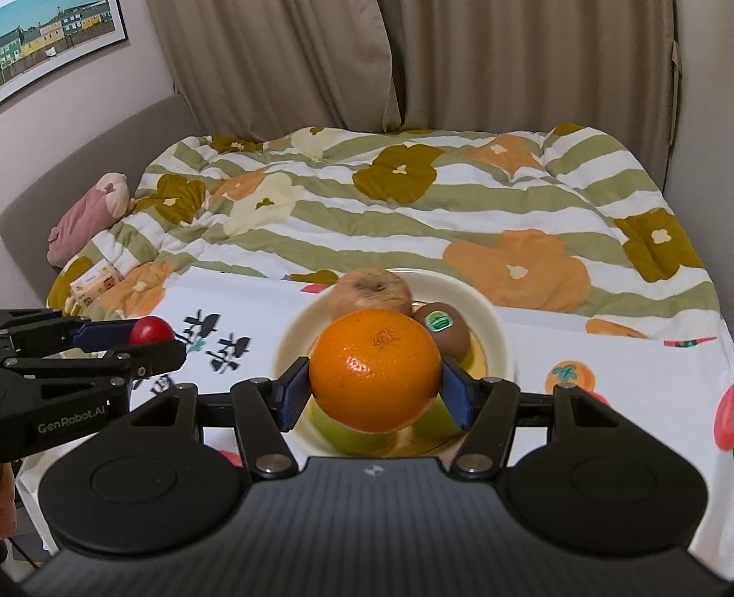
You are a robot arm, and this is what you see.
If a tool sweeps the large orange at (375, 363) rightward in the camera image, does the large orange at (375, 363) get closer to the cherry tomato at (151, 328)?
no

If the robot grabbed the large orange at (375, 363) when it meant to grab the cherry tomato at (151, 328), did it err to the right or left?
right

